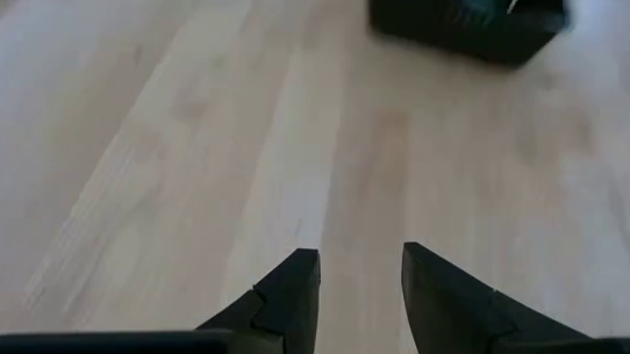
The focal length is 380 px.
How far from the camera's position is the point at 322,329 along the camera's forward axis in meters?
0.186

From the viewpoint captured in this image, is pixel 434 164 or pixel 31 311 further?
pixel 434 164

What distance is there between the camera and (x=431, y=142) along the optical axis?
261 mm

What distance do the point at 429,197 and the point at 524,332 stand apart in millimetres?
182

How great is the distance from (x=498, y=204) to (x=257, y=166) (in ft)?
0.506

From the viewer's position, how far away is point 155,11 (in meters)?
0.318

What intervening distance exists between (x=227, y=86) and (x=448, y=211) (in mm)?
175

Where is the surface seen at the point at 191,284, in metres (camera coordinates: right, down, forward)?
(-0.064, 0.056, 0.194)

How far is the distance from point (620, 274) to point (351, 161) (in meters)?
0.173

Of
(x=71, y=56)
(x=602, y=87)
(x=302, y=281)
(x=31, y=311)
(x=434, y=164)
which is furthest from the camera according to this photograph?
(x=602, y=87)

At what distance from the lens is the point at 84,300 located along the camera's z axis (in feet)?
0.610

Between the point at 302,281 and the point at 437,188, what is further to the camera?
the point at 437,188

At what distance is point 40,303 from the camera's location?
18.4 centimetres

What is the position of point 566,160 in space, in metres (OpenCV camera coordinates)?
(0.178, -0.011, 0.260)

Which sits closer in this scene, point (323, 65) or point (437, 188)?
point (437, 188)

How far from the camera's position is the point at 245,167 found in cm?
23.7

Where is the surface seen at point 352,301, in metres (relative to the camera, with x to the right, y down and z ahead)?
(0.020, 0.065, 0.195)

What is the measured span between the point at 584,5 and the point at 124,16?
0.437 m

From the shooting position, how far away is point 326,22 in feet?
1.075

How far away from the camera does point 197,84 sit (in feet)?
0.901

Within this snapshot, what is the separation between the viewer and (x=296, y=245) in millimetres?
210

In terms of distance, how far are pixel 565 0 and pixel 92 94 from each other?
1.145 ft

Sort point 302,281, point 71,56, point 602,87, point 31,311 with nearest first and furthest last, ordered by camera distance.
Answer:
point 302,281, point 31,311, point 71,56, point 602,87
